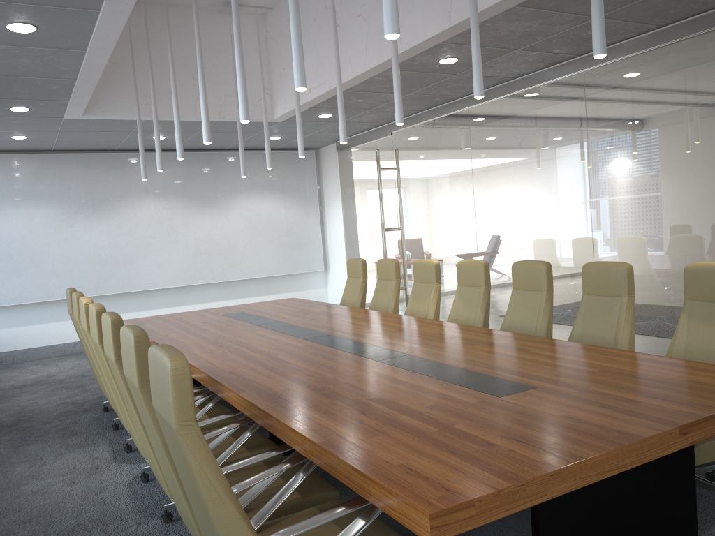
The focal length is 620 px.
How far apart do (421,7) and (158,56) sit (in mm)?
4178

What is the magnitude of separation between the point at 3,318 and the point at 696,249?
10170 mm

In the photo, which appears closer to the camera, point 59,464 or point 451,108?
point 59,464

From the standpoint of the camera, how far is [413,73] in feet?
23.1

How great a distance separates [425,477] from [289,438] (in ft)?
3.03

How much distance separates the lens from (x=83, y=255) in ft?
35.0

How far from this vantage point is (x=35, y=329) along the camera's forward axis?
10.5 metres

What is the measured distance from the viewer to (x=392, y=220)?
10600mm

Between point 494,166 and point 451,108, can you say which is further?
point 451,108

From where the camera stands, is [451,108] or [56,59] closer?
[56,59]

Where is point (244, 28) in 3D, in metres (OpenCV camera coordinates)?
(-1.62, -3.43, 8.88)

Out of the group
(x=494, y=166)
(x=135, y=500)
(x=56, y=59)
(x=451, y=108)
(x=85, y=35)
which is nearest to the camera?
(x=135, y=500)

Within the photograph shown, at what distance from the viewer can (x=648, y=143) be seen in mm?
6244

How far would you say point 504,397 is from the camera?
10.3 feet

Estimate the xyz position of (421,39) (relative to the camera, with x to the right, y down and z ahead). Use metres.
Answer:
(0.60, -2.14, 5.79)

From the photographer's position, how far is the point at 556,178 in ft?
24.0

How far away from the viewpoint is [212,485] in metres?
2.22

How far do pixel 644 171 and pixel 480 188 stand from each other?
2.53 m

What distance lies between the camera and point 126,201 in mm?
10979

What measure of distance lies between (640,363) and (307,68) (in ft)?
19.1

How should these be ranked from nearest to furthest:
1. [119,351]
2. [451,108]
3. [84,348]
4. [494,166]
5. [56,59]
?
[119,351] → [56,59] → [84,348] → [494,166] → [451,108]

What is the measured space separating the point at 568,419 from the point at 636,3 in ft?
13.3

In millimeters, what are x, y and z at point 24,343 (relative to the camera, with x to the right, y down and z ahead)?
(-5620, 1265, 10438)
